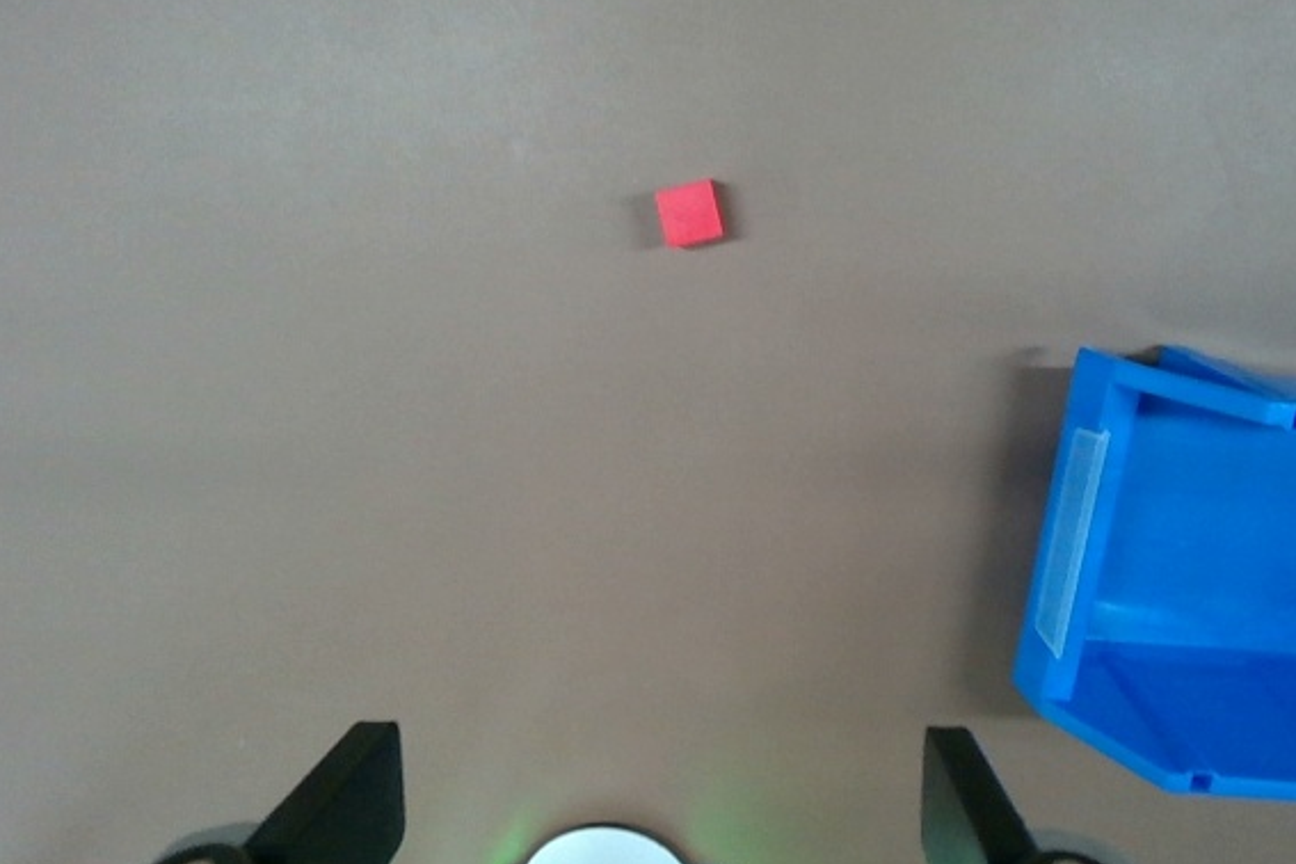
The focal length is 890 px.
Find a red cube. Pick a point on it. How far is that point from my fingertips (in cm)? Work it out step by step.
Where the fingertips would meet: pixel (664, 783), depth ≈ 16.4 cm
Red cube: pixel (684, 209), depth ≈ 54.2 cm
Forward = object depth − fingertip depth = 54.2 − 16.4 = 37.8 cm
Right of the fingertips ≈ -1.2 cm
Down from the fingertips ≈ -20.9 cm
Distance = √(forward² + right² + down²) = √(37.8² + (-1.2)² + (-20.9)²) = 43.2 cm
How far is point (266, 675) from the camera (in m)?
0.682
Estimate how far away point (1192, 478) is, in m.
0.615
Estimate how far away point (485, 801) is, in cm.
70.9
